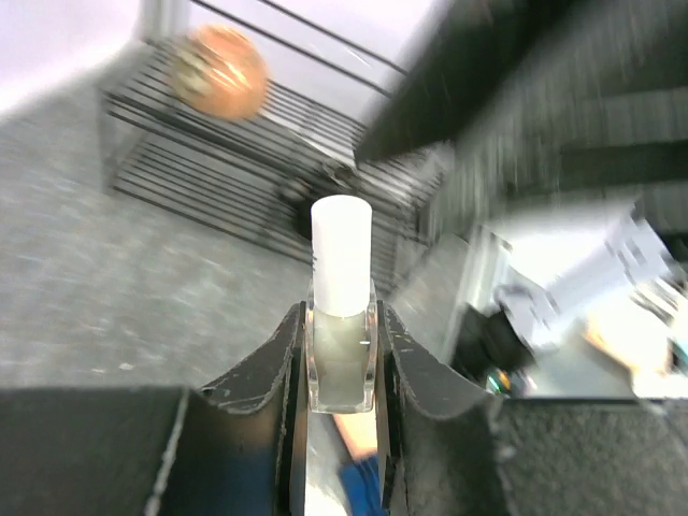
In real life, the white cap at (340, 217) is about 3 cm long.
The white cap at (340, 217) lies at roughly 10 cm from the camera.
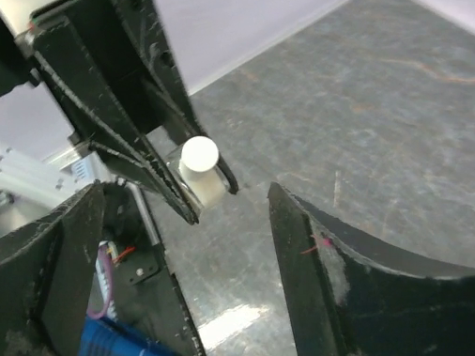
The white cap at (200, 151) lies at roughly 17 cm from the camera.
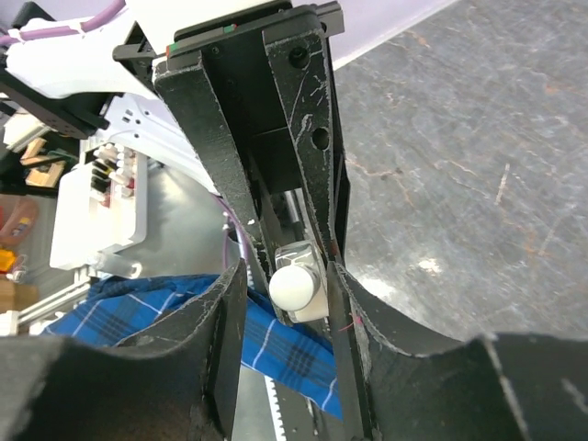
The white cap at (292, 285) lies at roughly 13 cm from the camera.
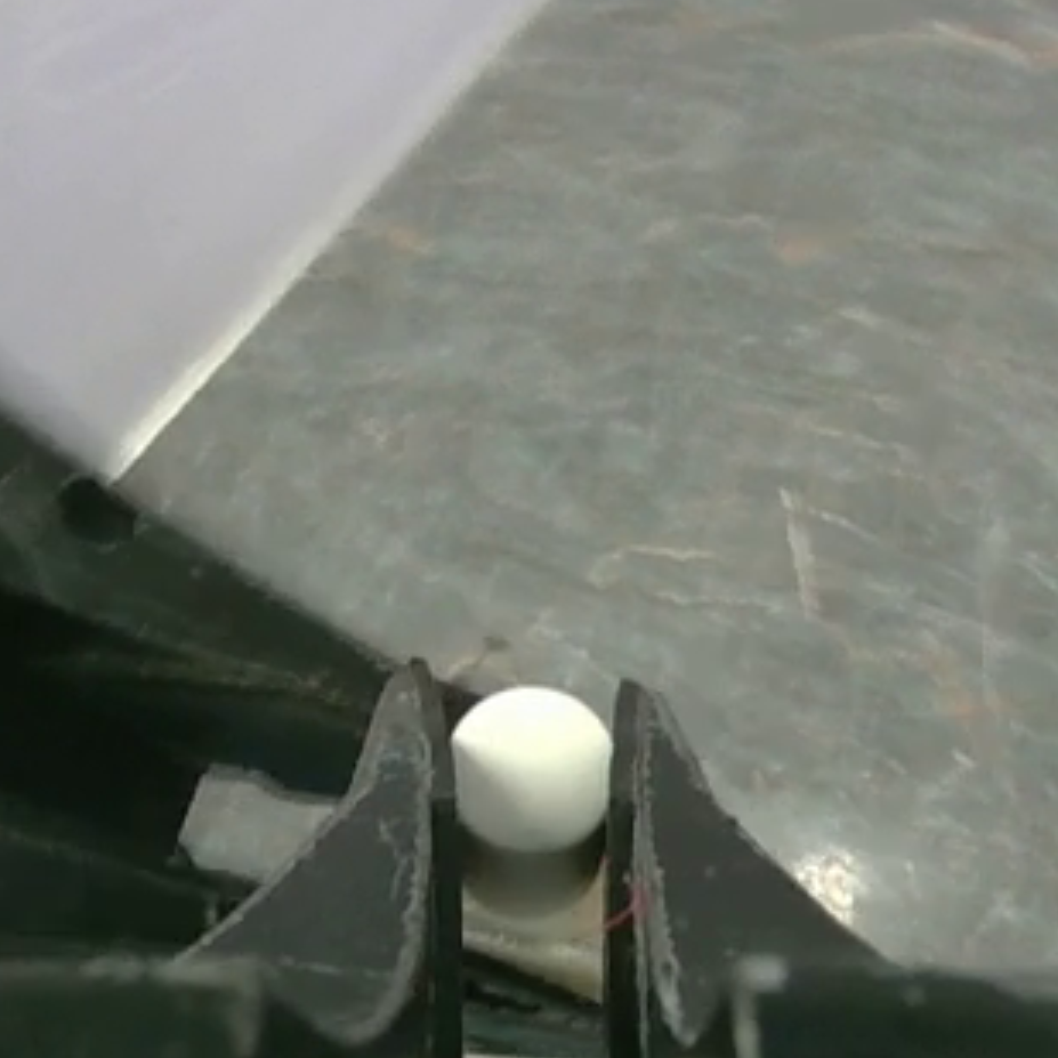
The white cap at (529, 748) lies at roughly 12 cm from the camera.
